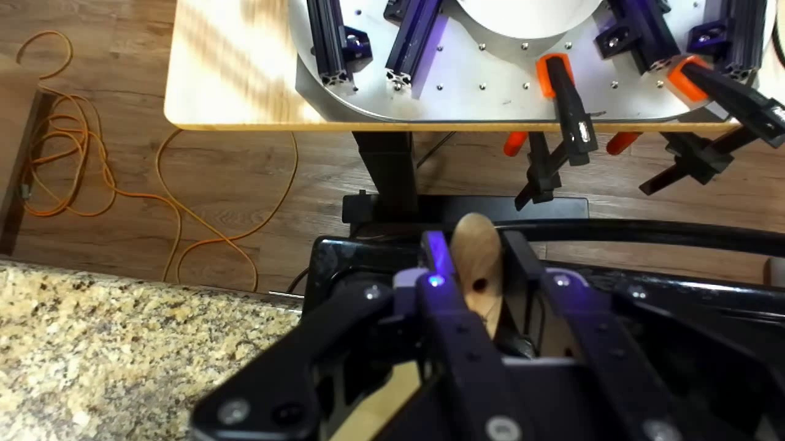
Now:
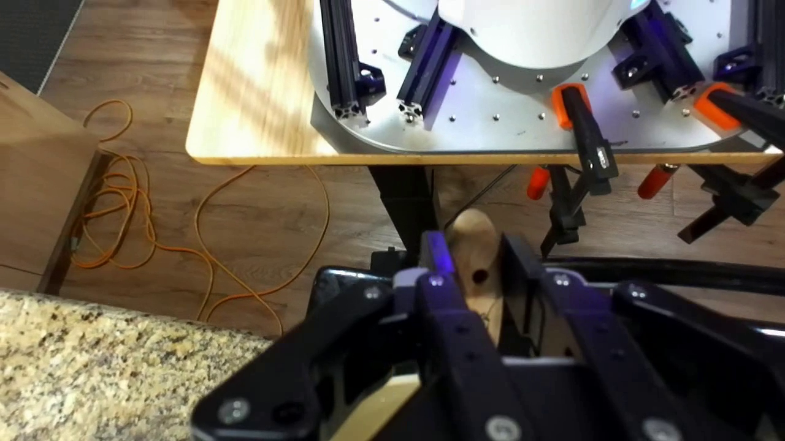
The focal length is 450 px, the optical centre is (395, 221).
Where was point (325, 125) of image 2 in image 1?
[310, 91]
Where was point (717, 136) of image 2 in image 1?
[686, 107]
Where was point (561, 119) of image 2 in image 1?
[545, 89]
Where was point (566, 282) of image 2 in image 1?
on the gripper
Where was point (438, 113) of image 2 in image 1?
[426, 80]
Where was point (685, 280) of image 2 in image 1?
[648, 237]
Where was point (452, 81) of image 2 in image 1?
[439, 47]
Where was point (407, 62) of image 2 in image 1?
[393, 26]
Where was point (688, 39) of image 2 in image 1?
[667, 9]
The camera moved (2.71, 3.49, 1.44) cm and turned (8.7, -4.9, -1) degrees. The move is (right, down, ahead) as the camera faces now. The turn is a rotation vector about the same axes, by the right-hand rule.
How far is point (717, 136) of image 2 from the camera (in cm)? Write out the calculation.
In image 1: (686, 107)
Lens distortion: small
Corrected for the turn = (686, 107) rotated by (-8.7, 4.9, 1) degrees = (737, 178)
Disparity in y = 178 - 136 = 42 px
Pixels from centre = 178 - 221 = -43 px
Depth = (focal length * move down - pixels from centre * move ahead) / disparity = (450 * 3.49 - (-43) * 1.44) / 42 = (1570.5 - (-61.92)) / 42 = 1632.42 / 42 = 38.9 cm
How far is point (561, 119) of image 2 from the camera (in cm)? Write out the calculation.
In image 1: (545, 89)
Lens distortion: small
Corrected for the turn = (545, 89) rotated by (-8.7, 4.9, 1) degrees = (585, 160)
Disparity in y = 160 - 119 = 41 px
Pixels from centre = 160 - 221 = -61 px
Depth = (focal length * move down - pixels from centre * move ahead) / disparity = (450 * 3.49 - (-61) * 1.44) / 41 = (1570.5 - (-87.84)) / 41 = 1658.34 / 41 = 40.4 cm
